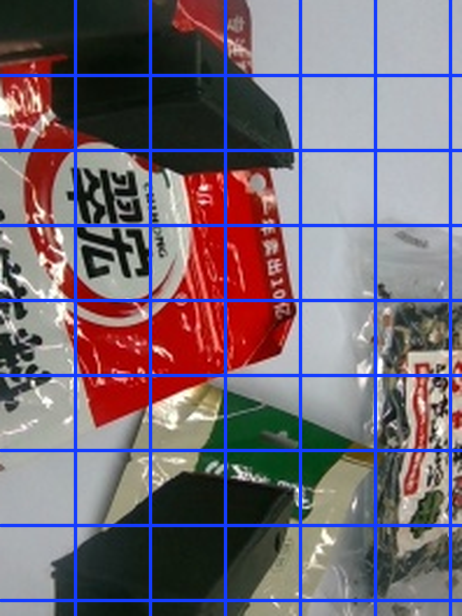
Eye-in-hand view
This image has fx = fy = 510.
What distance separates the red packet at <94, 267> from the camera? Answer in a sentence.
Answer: The camera sees the red packet at <94, 267> at a depth of 19.2 centimeters.
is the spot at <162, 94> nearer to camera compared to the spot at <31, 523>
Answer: Yes.
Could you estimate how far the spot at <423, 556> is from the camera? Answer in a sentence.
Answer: The range from the camera to the spot at <423, 556> is 31.3 centimeters.
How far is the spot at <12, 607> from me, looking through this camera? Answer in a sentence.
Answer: Measured from the camera, the spot at <12, 607> is 19.0 centimeters away.
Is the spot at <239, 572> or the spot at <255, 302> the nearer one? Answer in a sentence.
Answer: Between the spot at <239, 572> and the spot at <255, 302>, the one that comes first in depth is the spot at <239, 572>.
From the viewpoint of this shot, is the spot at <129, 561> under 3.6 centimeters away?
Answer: No.
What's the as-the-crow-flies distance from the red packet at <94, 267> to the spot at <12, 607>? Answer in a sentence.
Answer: The Euclidean distance from the red packet at <94, 267> to the spot at <12, 607> measures 13.0 centimeters.
